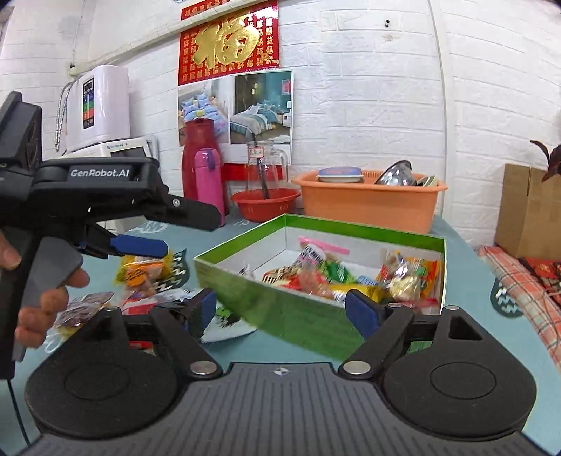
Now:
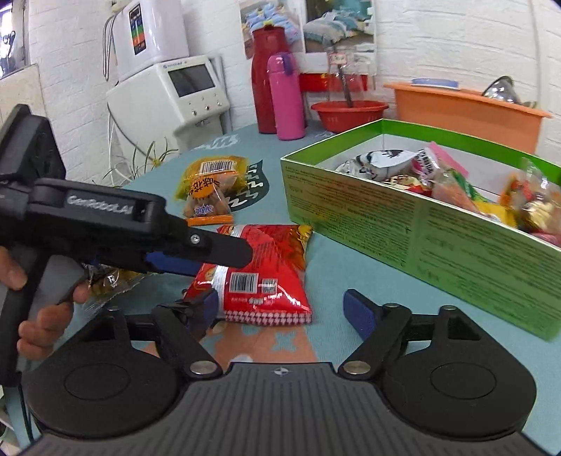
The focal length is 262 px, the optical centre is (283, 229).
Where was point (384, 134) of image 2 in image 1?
[286, 227]
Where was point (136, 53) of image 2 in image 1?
[84, 127]
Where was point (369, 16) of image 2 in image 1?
[288, 109]
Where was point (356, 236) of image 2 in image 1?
[249, 317]
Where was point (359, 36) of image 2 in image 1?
[278, 128]
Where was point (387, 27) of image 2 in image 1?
[304, 118]
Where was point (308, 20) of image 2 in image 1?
[235, 112]
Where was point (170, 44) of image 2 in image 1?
[115, 124]
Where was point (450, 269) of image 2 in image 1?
[316, 337]
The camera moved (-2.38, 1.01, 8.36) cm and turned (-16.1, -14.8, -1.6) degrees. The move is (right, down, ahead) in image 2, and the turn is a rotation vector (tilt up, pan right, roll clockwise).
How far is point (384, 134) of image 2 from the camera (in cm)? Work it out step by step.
Same point in image 1: (286, 227)
Lens distortion: too large to triangulate
Estimated depth ≈ 34.5 cm
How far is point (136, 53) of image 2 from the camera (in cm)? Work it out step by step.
Same point in image 1: (84, 127)
Lens distortion: too large to triangulate
Estimated depth ≈ 60.2 cm
